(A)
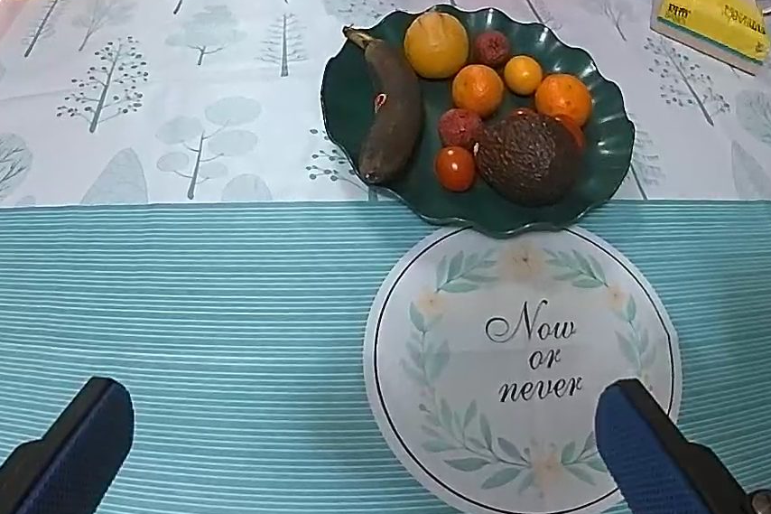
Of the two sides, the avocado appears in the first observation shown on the right.
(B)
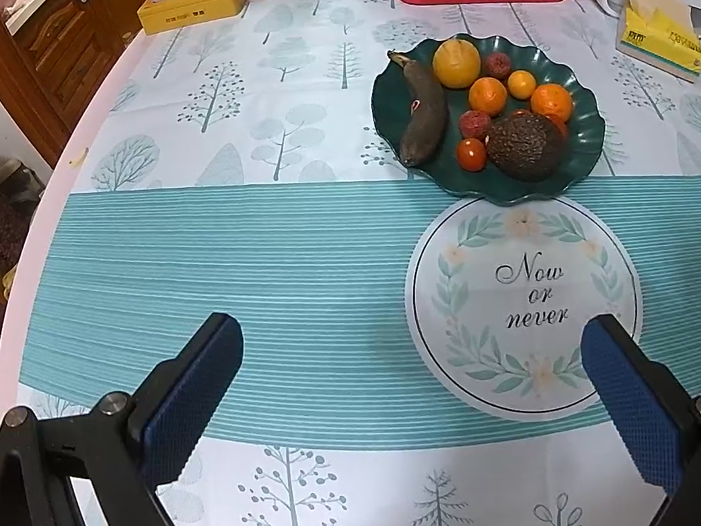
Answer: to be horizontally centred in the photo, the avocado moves left.
